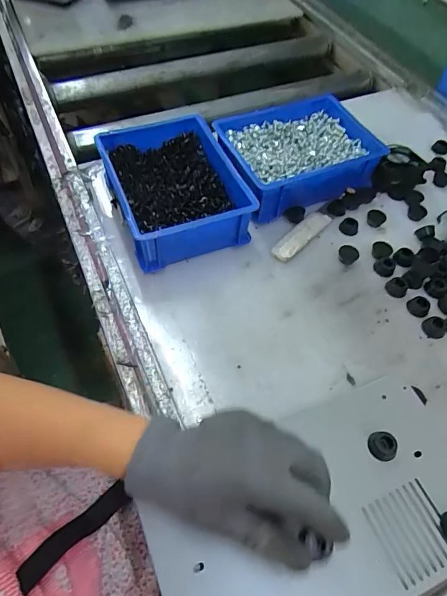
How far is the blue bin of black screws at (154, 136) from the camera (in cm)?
51.4
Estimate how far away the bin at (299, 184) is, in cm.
56.3
